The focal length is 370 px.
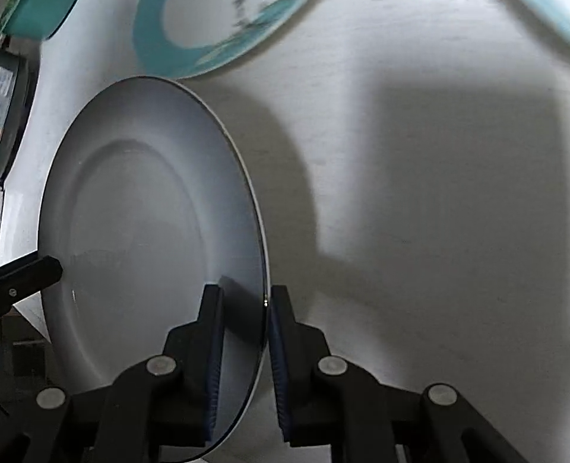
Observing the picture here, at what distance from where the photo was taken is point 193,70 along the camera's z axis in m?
0.202

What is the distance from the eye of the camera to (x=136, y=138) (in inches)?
6.86

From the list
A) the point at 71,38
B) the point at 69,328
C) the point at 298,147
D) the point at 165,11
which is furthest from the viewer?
the point at 71,38

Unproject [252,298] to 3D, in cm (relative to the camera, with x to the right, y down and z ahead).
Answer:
(-1.2, 2.4, 13.1)

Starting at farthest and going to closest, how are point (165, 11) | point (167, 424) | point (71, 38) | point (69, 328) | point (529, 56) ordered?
point (71, 38)
point (165, 11)
point (69, 328)
point (529, 56)
point (167, 424)

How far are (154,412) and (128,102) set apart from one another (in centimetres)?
15.9

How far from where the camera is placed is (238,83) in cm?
19.6

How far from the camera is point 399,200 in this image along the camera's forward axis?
0.470 ft

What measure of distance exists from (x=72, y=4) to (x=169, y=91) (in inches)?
16.75

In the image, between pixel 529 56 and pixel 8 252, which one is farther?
pixel 8 252

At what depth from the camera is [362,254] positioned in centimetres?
15.0

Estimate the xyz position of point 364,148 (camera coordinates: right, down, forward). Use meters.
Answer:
(0.035, -0.036, 0.154)

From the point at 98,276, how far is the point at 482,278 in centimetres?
20.2

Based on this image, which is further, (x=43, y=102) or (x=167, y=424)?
(x=43, y=102)

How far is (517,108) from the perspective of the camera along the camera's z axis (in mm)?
117

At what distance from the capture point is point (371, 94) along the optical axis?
153 millimetres

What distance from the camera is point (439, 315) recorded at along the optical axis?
129 mm

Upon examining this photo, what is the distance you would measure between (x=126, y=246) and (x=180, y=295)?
0.048m

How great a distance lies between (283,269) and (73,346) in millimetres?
152

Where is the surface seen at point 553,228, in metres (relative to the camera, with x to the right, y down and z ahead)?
(0.100, 0.001, 0.108)

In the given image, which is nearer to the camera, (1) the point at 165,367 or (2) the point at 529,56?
(1) the point at 165,367

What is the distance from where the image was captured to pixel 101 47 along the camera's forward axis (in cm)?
30.7

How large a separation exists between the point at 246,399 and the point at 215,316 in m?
0.044
